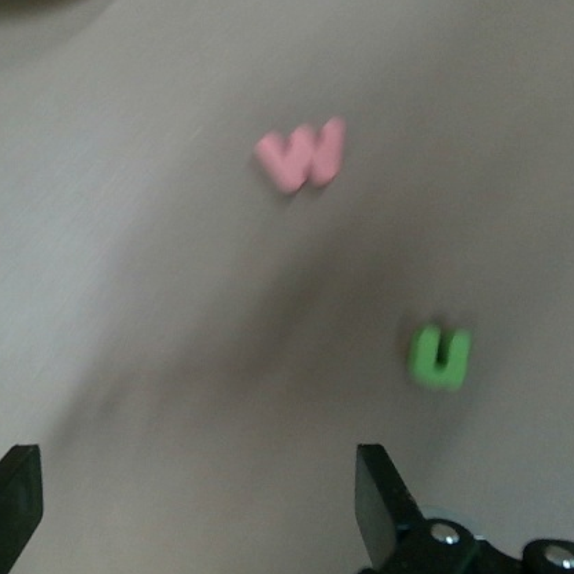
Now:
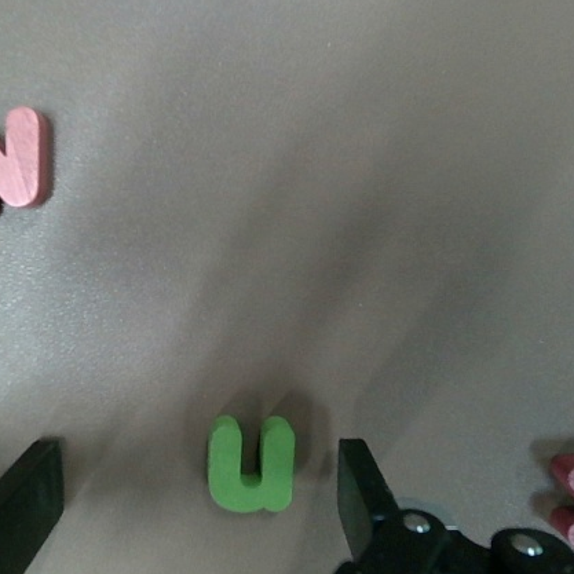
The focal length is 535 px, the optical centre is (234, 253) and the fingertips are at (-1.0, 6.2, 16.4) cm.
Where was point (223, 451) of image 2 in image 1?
[426, 346]
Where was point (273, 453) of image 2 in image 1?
[455, 351]
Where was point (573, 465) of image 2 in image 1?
out of view
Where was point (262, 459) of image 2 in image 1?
[449, 353]
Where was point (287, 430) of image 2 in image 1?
[466, 336]
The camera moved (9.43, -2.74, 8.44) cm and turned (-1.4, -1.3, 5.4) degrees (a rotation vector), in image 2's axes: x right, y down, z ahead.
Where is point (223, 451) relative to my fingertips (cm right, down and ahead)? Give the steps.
Same point in image 1: (426, 346)
Lens distortion: small
With the camera's turn undone = (426, 346) rotated by (1.4, 1.3, -5.4) degrees = (446, 314)
Shift in x = 446 − 223 = 223 px
Pixels from centre = 446 − 234 = 212 px
Depth = (focal length × move right − pixels from centre × move ahead) / shift = (535 × 9.43 − 212 × 8.44) / 223 = (5045.05 − 1789.28) / 223 = 3255.77 / 223 = 14.6 cm
Right of the camera = (x − centre x) × depth / focal length = (223 − 234) × 14.6 / 535 = -0.3 cm
Down from the camera = (y − centre y) × depth / focal length = (451 − 253) × 14.6 / 535 = 5.4 cm
Offset = (right, down, depth) − fingertips = (-0.3, 5.4, 14.6) − (-1.0, 6.2, 16.4) = (0.7, -0.8, -1.8) cm
If I closed now, would that point be between the fingertips? yes
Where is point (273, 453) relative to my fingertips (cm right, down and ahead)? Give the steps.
Same point in image 1: (455, 351)
Lens distortion: small
With the camera's turn undone = (455, 351) rotated by (1.4, 1.3, -5.4) degrees = (476, 317)
Shift in x = 476 − 273 = 203 px
Pixels from centre = 476 − 234 = 242 px
Depth = (focal length × move right − pixels from centre × move ahead) / shift = (535 × 9.43 − 242 × 8.44) / 203 = (5045.05 − 2042.48) / 203 = 3002.57 / 203 = 14.8 cm
Right of the camera = (x − centre x) × depth / focal length = (273 − 234) × 14.8 / 535 = 1.1 cm
Down from the camera = (y − centre y) × depth / focal length = (453 − 253) × 14.8 / 535 = 5.5 cm
Offset = (right, down, depth) − fingertips = (1.1, 5.5, 14.8) − (-1.0, 6.2, 16.4) = (2.1, -0.7, -1.6) cm
If I closed now, would that point be between the fingertips? maybe
